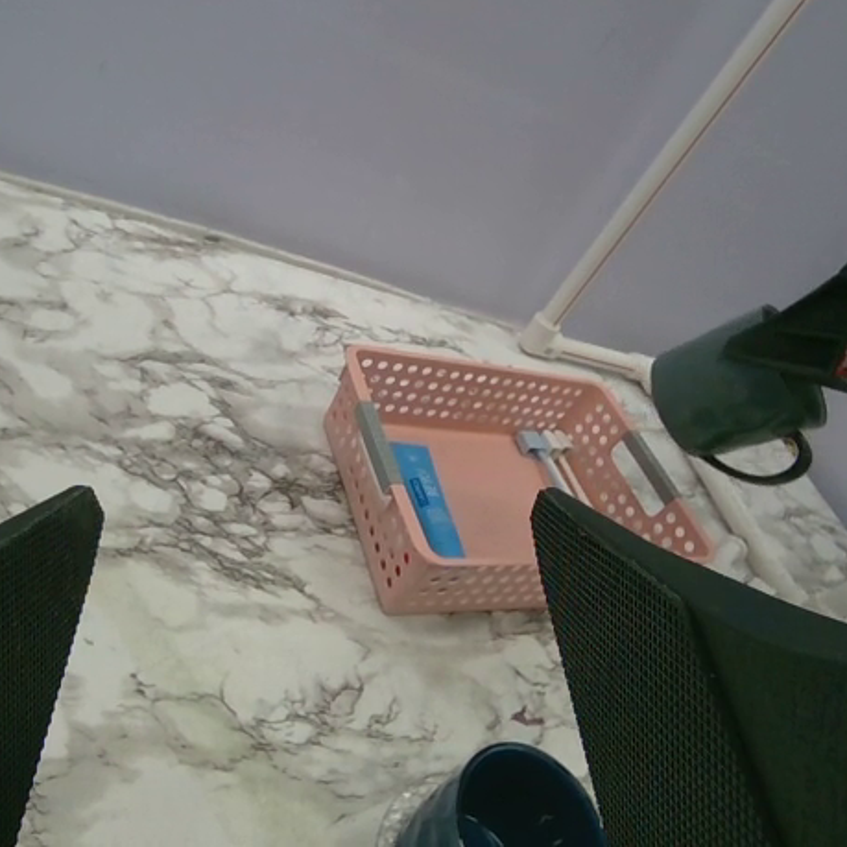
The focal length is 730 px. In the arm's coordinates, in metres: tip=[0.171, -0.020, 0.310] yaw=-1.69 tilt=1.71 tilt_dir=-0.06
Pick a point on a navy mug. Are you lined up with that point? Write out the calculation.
Navy mug: pixel (512, 799)
Where the gripper would land if it went straight down: below the image
Offset right in the image ~ 0.215 m
Offset up in the image ~ 0.060 m
Image right, in the arm's axes = (cos(yaw), sin(yaw)) = (cos(-1.69), sin(-1.69)) = (-0.119, -0.993)
Image up, in the arm's axes = (-sin(yaw), cos(yaw)) = (0.993, -0.119)
Move = offset right * image right + offset up * image up = 0.215 * (-0.119, -0.993) + 0.060 * (0.993, -0.119) = (0.034, -0.221) m
Goal = tip + move = (0.171, -0.020) + (0.034, -0.221) = (0.205, -0.241) m
Length of the move = sqrt(0.034**2 + (-0.221)**2) = 0.224 m
Lined up (within 0.02 m)? 0.224 >= 0.02, so no
